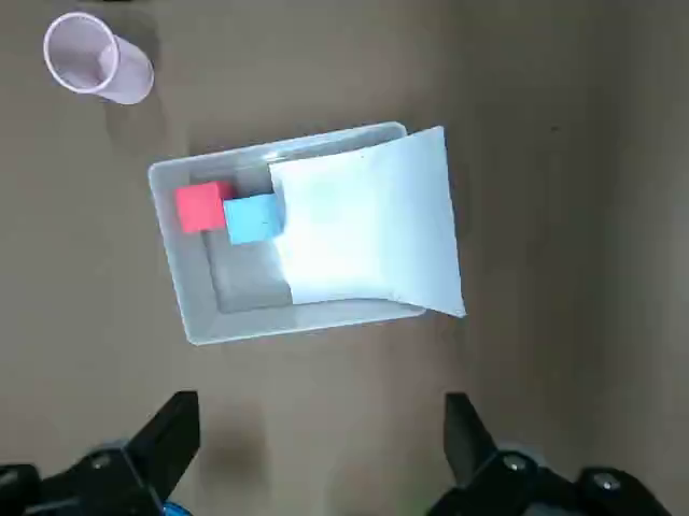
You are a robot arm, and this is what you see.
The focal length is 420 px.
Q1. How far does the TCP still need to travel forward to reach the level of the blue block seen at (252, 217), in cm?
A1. 41.5

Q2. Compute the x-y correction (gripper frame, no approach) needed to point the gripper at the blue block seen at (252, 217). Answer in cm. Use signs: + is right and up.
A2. (-12.5, 6.1)

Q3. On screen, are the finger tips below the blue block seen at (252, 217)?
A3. yes

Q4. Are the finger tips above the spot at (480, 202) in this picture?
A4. no

